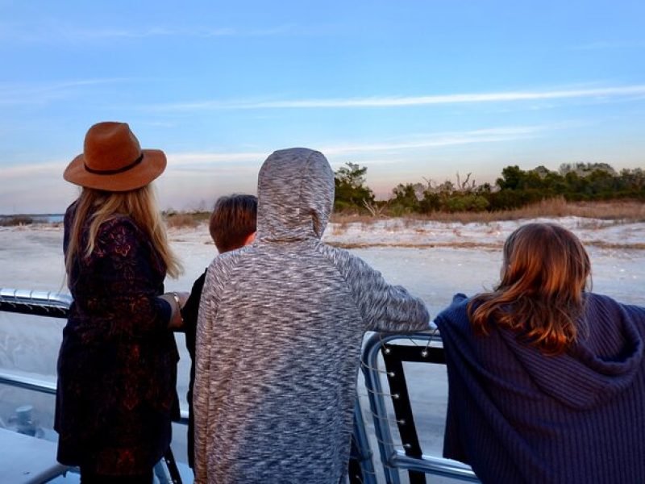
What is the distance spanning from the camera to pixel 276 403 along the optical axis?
5.09 feet

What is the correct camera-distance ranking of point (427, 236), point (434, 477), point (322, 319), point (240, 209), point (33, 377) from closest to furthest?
point (322, 319) < point (240, 209) < point (434, 477) < point (33, 377) < point (427, 236)

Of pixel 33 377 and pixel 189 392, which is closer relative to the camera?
pixel 189 392

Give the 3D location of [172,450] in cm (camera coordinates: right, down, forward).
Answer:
(-56, 78, 272)

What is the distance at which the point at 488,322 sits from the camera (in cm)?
160

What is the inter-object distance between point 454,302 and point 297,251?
1.48 feet

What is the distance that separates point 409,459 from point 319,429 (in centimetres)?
61

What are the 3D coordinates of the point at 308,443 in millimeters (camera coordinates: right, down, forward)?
(-31, 437, 1584)

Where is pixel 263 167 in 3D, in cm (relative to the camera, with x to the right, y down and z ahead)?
(-13, -17, 162)

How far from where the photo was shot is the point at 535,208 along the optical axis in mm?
20922

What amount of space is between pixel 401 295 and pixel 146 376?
26.6 inches

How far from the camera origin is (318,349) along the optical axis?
5.08ft

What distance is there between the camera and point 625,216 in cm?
2027

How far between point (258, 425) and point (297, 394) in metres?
0.11

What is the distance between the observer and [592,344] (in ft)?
5.04

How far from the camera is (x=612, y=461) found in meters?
1.54

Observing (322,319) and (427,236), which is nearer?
(322,319)

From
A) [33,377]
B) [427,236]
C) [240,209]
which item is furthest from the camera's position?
[427,236]

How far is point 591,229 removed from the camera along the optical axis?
62.7ft

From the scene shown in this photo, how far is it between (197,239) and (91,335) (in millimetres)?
19018

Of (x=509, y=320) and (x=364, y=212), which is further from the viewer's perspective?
(x=364, y=212)

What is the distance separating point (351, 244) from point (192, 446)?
18.3 metres

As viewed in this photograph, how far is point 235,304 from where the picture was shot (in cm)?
154
